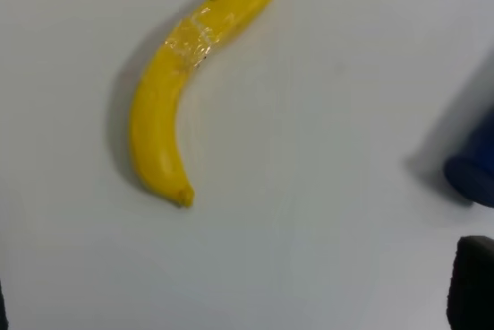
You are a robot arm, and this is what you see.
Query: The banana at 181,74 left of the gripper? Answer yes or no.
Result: yes
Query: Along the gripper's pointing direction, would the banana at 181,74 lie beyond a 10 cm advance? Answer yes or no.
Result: yes
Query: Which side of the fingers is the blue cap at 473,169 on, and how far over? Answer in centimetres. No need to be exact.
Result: right by 17 cm
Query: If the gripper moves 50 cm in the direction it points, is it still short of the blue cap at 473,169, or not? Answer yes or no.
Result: no
